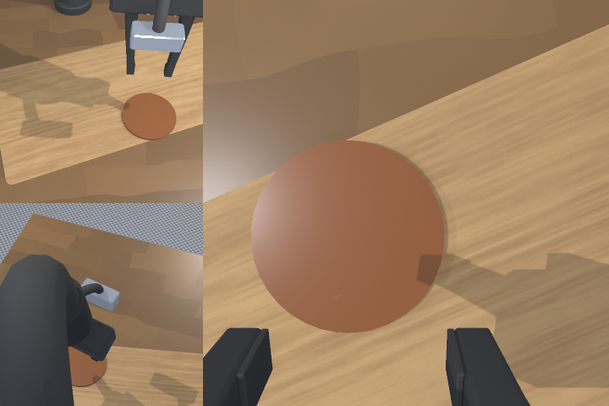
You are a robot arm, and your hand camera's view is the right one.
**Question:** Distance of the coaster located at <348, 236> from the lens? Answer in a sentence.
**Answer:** The coaster located at <348, 236> is at a depth of 19.4 centimeters.

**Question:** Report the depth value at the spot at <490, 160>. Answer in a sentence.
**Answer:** The distance between the lens and the spot at <490, 160> is 19.8 centimeters.

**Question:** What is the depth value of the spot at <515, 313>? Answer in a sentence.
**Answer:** From the viewpoint of this photo, the spot at <515, 313> is 20.1 centimeters away.

